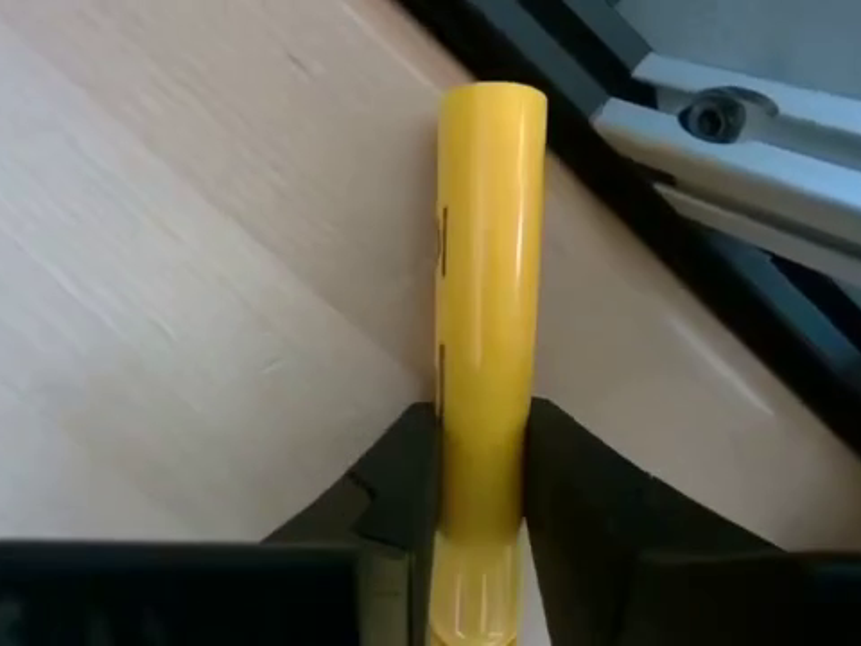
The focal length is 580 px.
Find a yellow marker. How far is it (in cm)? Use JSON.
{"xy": [492, 128], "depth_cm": 8.7}
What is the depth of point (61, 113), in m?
0.107
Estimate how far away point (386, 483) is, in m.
0.072
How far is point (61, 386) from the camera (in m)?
0.110
